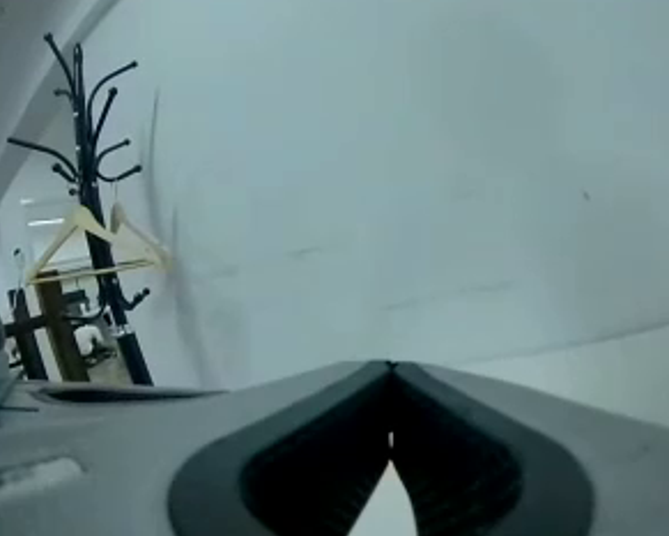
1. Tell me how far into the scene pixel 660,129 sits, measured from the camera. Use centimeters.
About 38.2cm.
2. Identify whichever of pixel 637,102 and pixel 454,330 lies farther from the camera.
Pixel 454,330.
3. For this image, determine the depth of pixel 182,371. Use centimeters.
About 122.3cm.
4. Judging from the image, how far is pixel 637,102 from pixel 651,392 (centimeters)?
About 45.9cm.
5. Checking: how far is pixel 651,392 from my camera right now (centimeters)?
About 37.5cm.
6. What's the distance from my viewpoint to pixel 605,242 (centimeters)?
About 48.0cm.
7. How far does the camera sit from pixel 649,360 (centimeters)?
About 41.5cm.
